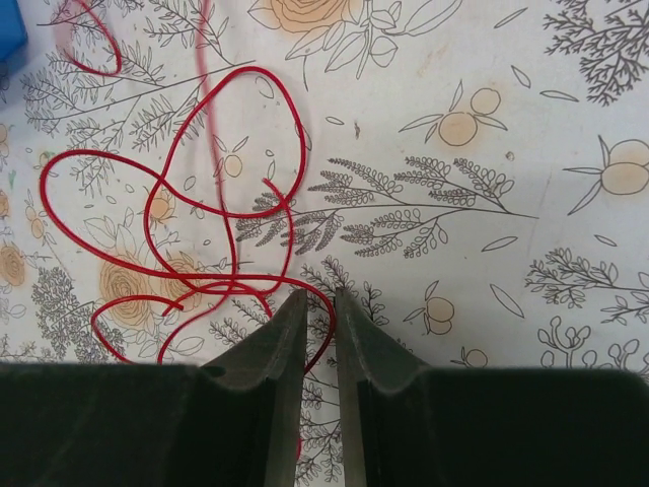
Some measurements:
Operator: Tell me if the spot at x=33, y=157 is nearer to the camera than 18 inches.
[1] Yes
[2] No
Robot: [1] Yes
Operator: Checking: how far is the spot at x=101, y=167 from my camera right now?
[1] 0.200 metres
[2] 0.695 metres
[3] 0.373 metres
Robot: [1] 0.200 metres
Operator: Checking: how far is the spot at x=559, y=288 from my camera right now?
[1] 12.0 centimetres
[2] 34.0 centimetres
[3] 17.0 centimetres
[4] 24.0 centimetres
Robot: [1] 12.0 centimetres
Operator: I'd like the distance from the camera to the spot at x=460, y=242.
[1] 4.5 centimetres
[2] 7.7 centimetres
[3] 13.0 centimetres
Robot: [3] 13.0 centimetres
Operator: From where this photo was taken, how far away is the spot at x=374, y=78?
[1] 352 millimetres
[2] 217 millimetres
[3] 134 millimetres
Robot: [3] 134 millimetres
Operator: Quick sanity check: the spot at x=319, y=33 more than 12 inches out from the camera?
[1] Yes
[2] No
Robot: [2] No
